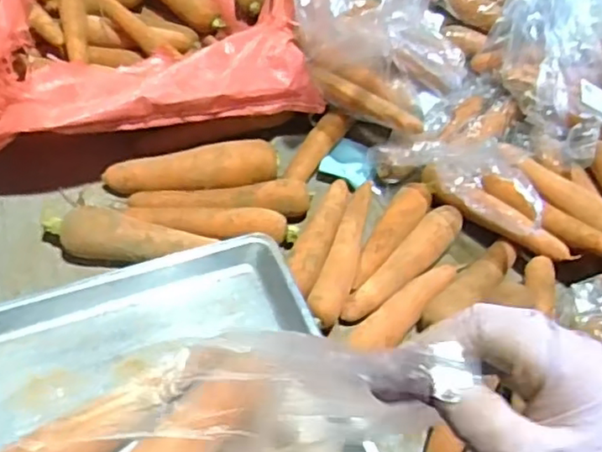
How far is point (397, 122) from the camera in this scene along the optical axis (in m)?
0.794

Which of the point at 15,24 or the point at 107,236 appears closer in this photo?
the point at 107,236

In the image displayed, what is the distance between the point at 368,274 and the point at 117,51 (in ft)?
1.616

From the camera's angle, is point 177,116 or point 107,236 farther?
point 177,116

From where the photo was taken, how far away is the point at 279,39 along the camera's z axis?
806 mm

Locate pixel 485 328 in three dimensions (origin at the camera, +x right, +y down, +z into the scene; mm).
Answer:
(71, 39, 246)

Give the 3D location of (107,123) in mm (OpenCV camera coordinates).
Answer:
(-218, -116, 711)

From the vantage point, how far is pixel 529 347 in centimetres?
23.7

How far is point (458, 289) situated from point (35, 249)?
0.477m

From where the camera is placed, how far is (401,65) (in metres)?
0.717

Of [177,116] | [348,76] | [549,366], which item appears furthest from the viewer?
[348,76]

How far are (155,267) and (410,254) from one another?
301mm

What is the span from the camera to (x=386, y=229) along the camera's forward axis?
74.1 cm

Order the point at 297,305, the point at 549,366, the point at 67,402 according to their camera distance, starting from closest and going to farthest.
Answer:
1. the point at 549,366
2. the point at 67,402
3. the point at 297,305

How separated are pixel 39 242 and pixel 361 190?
1.285 feet

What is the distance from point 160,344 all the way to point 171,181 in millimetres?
284

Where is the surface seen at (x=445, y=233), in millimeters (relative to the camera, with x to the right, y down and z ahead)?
(168, 9, 743)

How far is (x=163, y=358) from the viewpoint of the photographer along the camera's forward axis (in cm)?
52.0

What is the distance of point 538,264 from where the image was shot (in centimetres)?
68.9

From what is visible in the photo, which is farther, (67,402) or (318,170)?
(318,170)

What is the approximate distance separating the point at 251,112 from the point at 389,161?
18.3 cm

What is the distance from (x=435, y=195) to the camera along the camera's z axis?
2.589 feet

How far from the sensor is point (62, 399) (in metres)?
0.487
